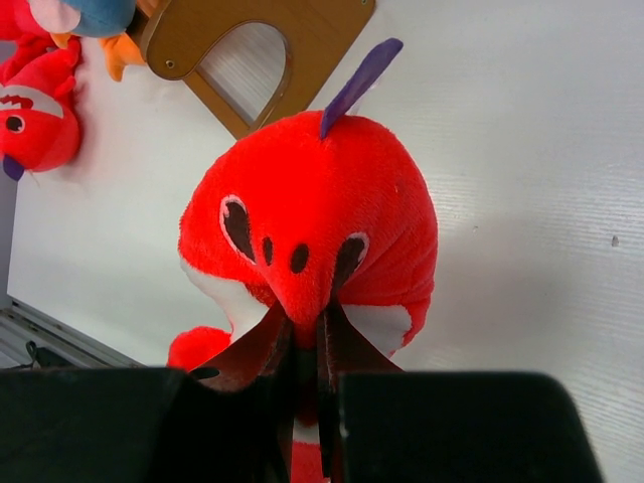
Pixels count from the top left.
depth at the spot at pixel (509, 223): 30.1 cm.
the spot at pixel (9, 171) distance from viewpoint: 54.2 cm.
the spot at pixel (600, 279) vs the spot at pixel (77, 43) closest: The spot at pixel (600, 279).
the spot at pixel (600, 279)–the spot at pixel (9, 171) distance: 69.2 cm.
